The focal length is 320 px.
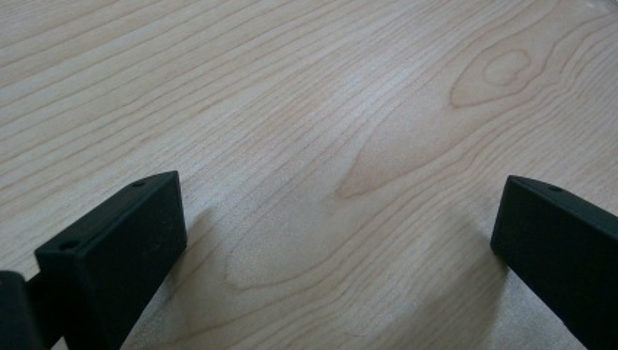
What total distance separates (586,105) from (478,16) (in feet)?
0.186

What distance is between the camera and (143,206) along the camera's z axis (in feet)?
0.225

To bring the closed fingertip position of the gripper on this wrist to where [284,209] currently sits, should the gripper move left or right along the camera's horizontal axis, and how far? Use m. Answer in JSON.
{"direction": "left", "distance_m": 0.017}

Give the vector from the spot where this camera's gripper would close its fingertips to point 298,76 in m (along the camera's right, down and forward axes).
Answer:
(-0.014, -0.046, 0.010)

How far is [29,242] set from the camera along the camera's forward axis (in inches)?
3.76

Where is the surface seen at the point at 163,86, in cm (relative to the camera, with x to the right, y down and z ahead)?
(-5.6, -3.4, 12.1)

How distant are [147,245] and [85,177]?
2.17 inches

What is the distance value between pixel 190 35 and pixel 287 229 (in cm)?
9.4

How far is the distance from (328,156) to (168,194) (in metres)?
0.053

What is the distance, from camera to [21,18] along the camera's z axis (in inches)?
5.36

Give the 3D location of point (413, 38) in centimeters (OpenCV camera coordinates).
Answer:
(4.4, -5.7, 13.2)

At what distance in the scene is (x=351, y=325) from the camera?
0.284ft

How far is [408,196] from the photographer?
10.3cm

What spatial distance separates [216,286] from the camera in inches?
3.57

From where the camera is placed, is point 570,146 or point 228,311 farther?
point 570,146

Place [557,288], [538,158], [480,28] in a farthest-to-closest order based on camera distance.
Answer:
[480,28]
[538,158]
[557,288]

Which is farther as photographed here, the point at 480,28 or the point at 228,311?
the point at 480,28

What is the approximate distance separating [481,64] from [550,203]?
80mm

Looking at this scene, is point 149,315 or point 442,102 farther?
point 442,102

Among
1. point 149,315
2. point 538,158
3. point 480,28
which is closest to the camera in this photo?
point 149,315

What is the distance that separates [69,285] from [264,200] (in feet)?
0.185

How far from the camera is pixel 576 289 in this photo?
6.3 centimetres

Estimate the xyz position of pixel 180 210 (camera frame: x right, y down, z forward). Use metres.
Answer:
(-0.034, 0.009, 0.083)

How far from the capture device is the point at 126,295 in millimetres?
63

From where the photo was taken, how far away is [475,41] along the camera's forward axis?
132 millimetres

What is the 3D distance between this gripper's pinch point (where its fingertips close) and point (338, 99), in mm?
36

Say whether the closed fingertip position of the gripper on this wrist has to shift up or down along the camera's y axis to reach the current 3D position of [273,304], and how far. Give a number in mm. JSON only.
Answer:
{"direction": "down", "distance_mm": 29}
